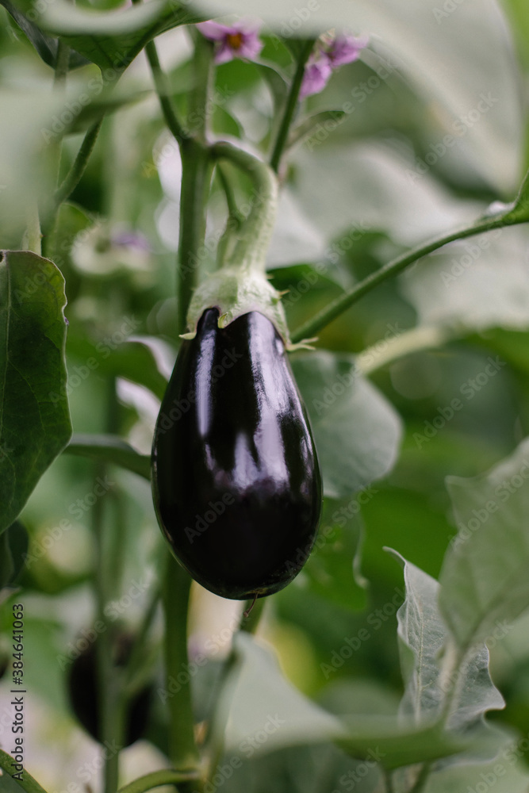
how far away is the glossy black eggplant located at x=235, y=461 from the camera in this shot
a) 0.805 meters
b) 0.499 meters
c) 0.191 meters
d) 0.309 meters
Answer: b)
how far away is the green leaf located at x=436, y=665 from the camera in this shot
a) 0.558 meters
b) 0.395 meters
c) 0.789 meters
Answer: a)
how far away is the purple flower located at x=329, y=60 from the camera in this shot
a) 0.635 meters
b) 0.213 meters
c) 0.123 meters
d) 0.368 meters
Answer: a)
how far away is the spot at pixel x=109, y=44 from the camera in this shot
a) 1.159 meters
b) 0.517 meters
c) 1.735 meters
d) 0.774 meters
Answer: b)
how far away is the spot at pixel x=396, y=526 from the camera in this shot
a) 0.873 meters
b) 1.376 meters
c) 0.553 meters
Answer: a)
